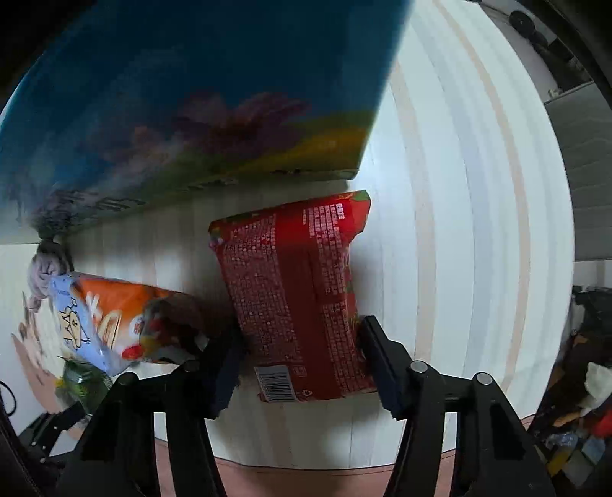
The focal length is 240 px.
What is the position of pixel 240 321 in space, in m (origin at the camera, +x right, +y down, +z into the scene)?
(-0.028, 0.026, 0.093)

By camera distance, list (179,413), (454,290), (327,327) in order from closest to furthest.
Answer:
(179,413) → (327,327) → (454,290)

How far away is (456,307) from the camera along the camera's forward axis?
113 mm

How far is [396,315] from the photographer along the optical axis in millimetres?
117

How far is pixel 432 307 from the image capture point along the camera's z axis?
0.11m

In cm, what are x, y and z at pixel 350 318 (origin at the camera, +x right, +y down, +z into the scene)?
(1.8, 2.4, 9.2)

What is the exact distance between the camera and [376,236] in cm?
11.5

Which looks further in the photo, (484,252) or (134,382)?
(484,252)

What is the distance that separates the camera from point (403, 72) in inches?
4.12

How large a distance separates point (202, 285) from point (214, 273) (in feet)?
0.04

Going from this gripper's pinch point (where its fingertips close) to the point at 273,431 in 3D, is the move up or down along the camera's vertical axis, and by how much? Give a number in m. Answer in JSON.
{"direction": "down", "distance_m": 0.083}

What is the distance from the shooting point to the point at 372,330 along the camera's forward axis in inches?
3.69

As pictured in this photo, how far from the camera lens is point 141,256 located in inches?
5.38

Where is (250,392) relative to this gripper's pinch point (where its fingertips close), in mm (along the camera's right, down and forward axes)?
(-37, 49, 2)

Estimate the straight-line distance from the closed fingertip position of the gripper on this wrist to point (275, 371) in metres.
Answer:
0.04

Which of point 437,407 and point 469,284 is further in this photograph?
point 469,284

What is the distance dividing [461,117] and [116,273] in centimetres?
26.8

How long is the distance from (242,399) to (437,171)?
0.18 metres

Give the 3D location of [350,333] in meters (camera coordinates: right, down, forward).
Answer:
(0.017, 0.029, 0.089)

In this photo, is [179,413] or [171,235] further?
[171,235]

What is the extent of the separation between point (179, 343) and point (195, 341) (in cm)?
1.0

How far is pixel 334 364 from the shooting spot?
0.299 feet

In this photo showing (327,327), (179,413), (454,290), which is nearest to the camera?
(179,413)

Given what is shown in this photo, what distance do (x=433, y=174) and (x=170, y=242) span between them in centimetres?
16.2

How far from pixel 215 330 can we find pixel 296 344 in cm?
6.7

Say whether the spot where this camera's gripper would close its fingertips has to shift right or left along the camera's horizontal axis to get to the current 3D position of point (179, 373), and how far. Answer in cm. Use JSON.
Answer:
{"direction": "left", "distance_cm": 4.5}

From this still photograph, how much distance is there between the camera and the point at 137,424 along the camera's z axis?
1.85 inches
